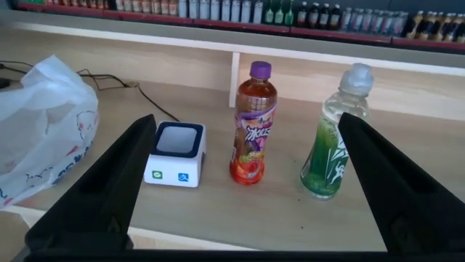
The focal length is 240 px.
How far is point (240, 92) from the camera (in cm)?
33.5
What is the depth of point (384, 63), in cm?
54.1
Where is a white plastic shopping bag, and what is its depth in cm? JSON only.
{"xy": [49, 113], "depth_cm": 55.2}
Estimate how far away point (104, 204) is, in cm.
7.0
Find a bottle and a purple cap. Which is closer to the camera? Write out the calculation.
Bottle: pixel (322, 172), depth ~ 37.3 cm
Purple cap: pixel (260, 68), depth ~ 30.0 cm
Comparison: 30.0 < 37.3
Closer to the camera: purple cap
